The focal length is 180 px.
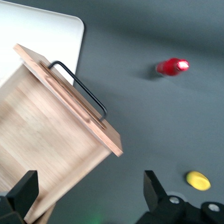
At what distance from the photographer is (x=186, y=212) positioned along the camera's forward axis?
0.091 meters

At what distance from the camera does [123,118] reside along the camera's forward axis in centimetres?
67.1

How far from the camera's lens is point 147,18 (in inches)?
23.97

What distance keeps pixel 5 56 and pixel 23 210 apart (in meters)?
0.672

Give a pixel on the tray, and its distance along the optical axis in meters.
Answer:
[9, 32], 0.615 meters

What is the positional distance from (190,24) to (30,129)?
603 millimetres

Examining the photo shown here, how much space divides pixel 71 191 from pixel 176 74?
1.944 feet

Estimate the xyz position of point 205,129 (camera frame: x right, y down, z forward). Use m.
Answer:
(0.339, 0.062, 0.676)

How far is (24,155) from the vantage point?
47.1 cm

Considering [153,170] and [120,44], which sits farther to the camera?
[153,170]

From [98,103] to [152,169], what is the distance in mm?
435

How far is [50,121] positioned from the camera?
0.461 metres

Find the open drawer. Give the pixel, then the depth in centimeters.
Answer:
(37, 135), 46.6 centimeters

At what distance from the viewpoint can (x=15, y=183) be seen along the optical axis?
1.520 feet

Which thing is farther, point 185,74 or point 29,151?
point 185,74

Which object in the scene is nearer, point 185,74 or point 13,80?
point 13,80

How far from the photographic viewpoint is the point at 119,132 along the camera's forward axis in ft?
2.230

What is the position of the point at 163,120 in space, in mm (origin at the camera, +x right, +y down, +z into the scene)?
(186, 30, 671)

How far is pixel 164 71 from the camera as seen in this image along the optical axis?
53.8 centimetres
